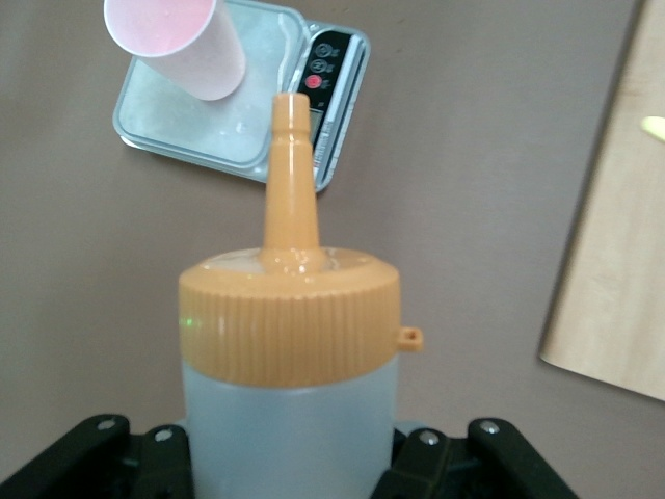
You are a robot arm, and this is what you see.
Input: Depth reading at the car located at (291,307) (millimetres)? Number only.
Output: Not visible
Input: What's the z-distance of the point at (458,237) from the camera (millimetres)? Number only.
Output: 335
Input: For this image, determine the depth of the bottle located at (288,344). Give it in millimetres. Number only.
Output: 69
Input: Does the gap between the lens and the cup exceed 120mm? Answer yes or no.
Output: Yes
